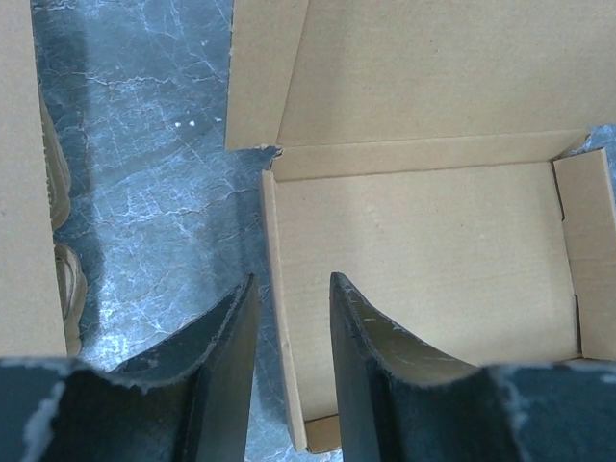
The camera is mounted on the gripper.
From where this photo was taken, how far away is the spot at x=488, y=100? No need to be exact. Around 8 in.
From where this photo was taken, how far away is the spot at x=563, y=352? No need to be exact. Around 10 in.
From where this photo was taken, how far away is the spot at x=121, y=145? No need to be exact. Around 8 in.
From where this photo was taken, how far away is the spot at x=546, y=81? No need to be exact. Around 8 in.
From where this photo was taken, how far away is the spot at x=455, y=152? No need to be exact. Around 9 in.
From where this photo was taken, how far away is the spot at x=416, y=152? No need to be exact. Around 9 in.
